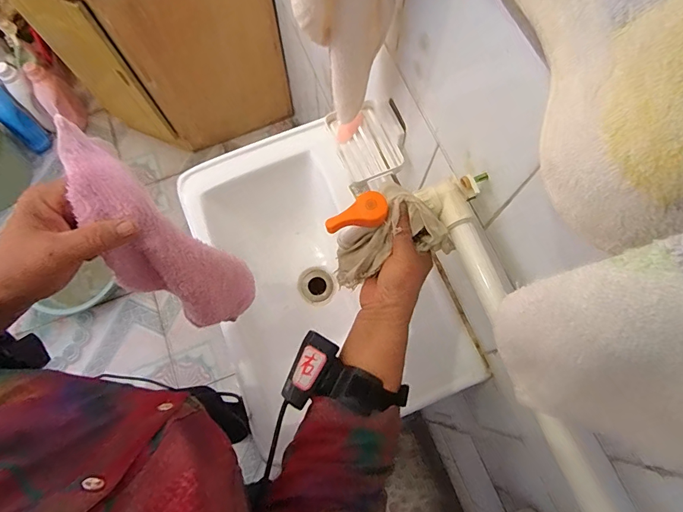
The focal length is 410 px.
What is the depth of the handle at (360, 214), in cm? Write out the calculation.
Opposite edges: (325, 222), (388, 213)
True size ≈ 6.1 cm
Apparent size = √((388 - 325)² + (222 - 213)²) = 64 px
Depth = focal length × true size / apparent size = 410 × 6.1 / 64 = 39.1 cm
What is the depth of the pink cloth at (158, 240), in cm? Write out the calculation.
Opposite edges: (54, 121), (255, 295)
True size ≈ 25.6 cm
Apparent size = √((255 - 54)² + (295 - 121)²) = 266 px
Depth = focal length × true size / apparent size = 410 × 25.6 / 266 = 39.5 cm
